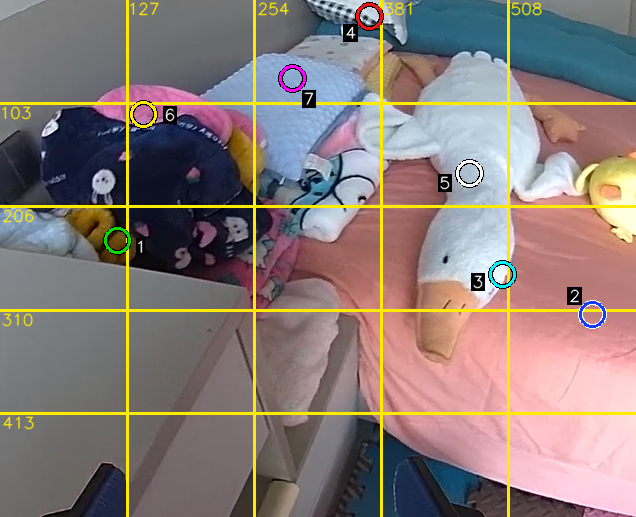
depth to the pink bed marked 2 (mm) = 626
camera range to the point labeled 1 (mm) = 505
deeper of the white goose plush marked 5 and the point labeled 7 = point labeled 7
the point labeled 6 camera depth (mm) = 579
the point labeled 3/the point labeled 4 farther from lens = point labeled 4
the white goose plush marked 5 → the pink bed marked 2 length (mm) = 307
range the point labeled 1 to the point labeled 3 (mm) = 514
